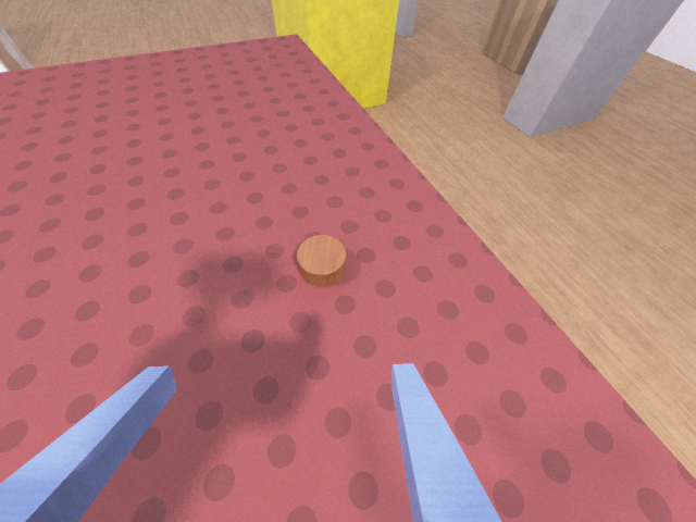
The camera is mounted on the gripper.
Input: how far away is point x=333, y=177 from the camera in this shot
Give it in cm. A rough figure will do.
Output: 33
Input: I'm trying to tell which is farther from the camera, the cylinder at pixel x=322, y=260 or point x=445, y=113.
Output: point x=445, y=113
Input: how far between the cylinder at pixel x=322, y=260 and point x=445, y=113
Give it in cm. A rough figure will do.
Output: 172
Input: From point x=323, y=289, how far is point x=219, y=442? Give it in cm. A rough figure will do.
Output: 13
Input: Am I right that point x=49, y=249 is closer to the camera than point x=284, y=471, or not?
Output: No.
Input: How far back from the lens is point x=219, y=442? Give it in cm. A rough figure will do.
Output: 18
Input: Which is at a greater distance from the camera, point x=323, y=289 or point x=138, y=59?
Output: point x=138, y=59
Input: If I drew a straight line from point x=49, y=249 to point x=333, y=177, how long would it be? Give it in cm. A rough figure will do.
Output: 28
